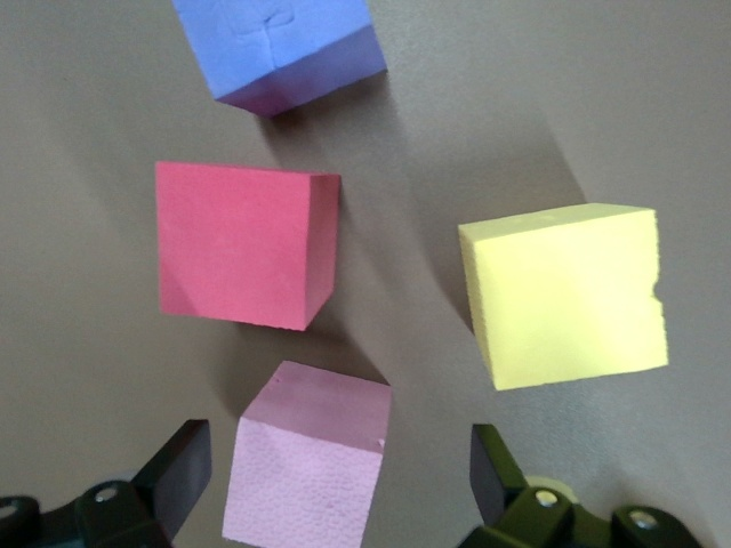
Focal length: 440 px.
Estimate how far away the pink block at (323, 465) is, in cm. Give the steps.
Real span ≈ 5.9 cm
Edge pixels: (235, 445), (377, 478)
Apparent span = √((377 − 235)² + (478 − 445)²) = 146 px
Distance = focal length × real span ÷ apparent span = 440 × 5.9 ÷ 146 = 17.8 cm
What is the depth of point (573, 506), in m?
0.102
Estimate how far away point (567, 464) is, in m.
0.238
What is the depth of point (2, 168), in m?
0.231
